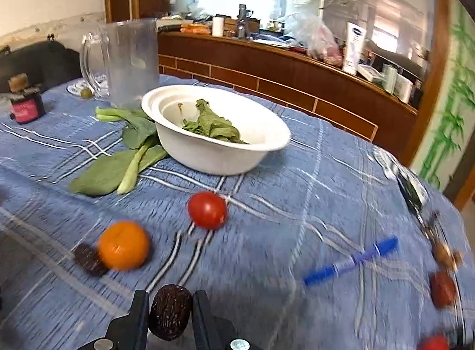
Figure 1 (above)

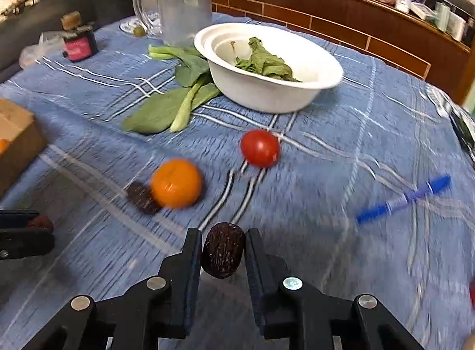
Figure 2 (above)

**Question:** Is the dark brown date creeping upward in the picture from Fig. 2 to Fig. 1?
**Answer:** no

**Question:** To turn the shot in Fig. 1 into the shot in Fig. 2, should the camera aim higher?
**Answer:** no

